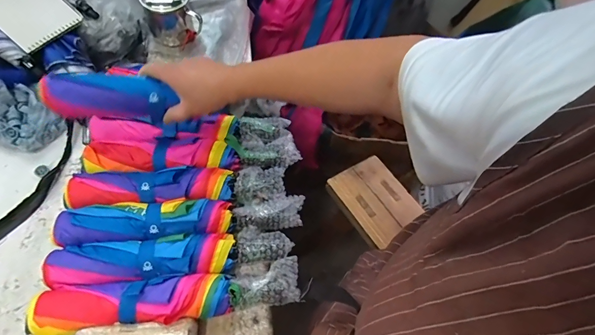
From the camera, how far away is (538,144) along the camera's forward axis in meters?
0.151

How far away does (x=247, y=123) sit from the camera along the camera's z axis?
54.2 centimetres

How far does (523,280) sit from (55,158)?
0.624 metres

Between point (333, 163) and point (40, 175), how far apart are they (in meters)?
0.748

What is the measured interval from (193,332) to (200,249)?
9.8cm

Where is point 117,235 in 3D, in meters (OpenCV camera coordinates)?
(-0.240, 0.091, 0.425)

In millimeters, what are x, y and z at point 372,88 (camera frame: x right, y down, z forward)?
(88, -93, 378)

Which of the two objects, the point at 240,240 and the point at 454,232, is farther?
the point at 240,240

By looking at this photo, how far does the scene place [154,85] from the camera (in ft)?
1.398

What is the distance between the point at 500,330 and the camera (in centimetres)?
15.4

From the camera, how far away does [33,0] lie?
54.0 cm

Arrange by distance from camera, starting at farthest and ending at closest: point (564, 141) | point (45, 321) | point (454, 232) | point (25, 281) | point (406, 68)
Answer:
1. point (25, 281)
2. point (45, 321)
3. point (406, 68)
4. point (454, 232)
5. point (564, 141)

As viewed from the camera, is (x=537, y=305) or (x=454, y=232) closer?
(x=537, y=305)

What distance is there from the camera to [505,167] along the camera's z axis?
6.37 inches

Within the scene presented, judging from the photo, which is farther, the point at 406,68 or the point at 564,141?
the point at 406,68

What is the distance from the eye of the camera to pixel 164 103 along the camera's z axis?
16.88 inches

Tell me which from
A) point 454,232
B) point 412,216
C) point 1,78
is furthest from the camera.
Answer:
point 412,216

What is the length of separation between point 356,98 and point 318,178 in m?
0.692

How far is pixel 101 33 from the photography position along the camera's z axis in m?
0.578

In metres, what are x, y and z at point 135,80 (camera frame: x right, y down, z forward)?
(-0.216, -0.115, 0.424)

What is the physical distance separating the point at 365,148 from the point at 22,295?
2.724ft

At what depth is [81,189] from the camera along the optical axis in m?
0.447

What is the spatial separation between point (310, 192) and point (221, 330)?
2.297ft
